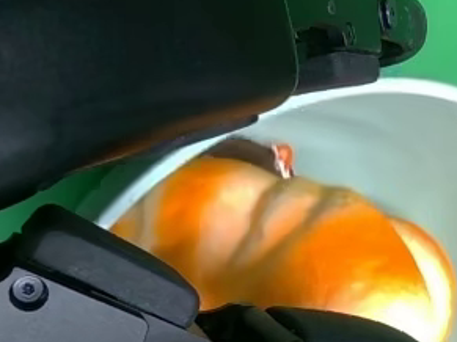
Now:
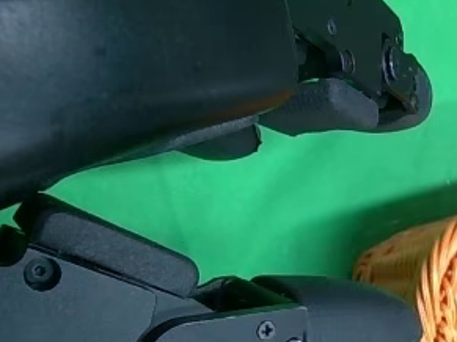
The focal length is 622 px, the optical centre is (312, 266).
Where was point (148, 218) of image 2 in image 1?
hidden
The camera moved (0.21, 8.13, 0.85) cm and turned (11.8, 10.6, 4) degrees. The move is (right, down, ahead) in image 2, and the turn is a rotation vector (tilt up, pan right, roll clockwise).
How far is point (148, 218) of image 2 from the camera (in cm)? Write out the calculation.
Match in image 1: hidden, so can't triangulate
Depth ≈ 25.7 cm
